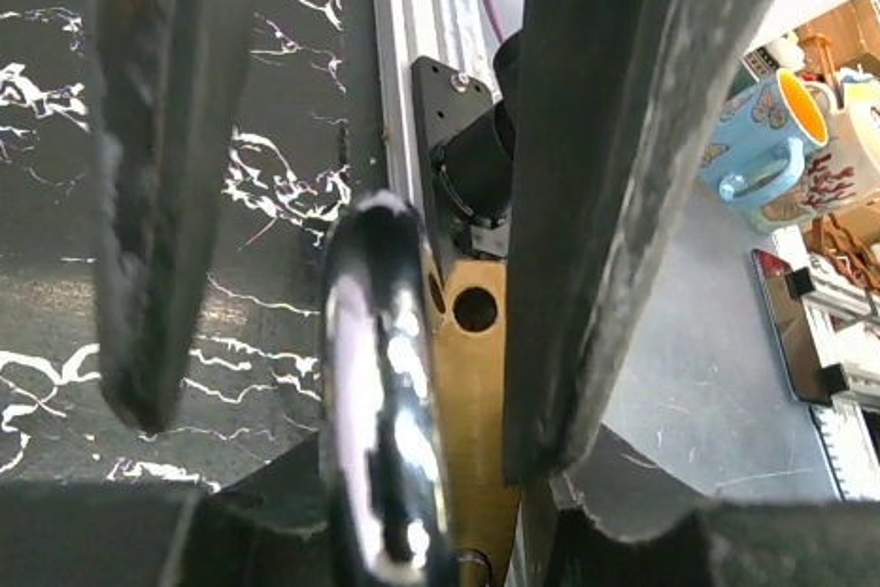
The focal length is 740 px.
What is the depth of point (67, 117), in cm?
34.2
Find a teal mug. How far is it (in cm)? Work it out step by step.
Location: (765, 134)
Edges: (716, 189), (810, 94)
Apparent size = sqrt((810 - 716)**2 + (189 - 94)**2) = 134 px
Physical size ~ 12.8 cm
Depth = focal length * physical size / apparent size = 740 * 12.8 / 134 = 70.7 cm
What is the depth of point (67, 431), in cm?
28.9
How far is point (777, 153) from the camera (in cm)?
69.0
